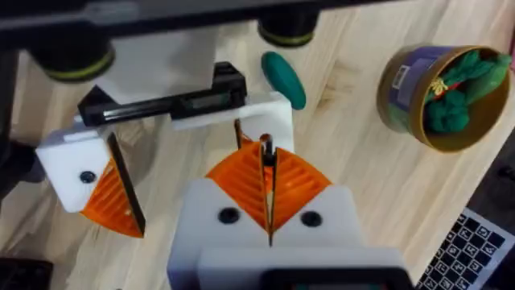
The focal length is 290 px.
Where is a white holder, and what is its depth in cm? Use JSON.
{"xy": [269, 113], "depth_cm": 21.3}
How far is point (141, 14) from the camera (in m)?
0.066
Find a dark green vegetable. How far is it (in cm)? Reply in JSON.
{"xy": [283, 77], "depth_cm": 36.9}
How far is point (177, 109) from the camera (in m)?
0.186
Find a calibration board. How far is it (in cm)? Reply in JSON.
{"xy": [475, 250], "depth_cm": 136.1}
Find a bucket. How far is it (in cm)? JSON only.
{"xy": [406, 84], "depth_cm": 38.9}
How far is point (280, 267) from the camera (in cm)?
9.7
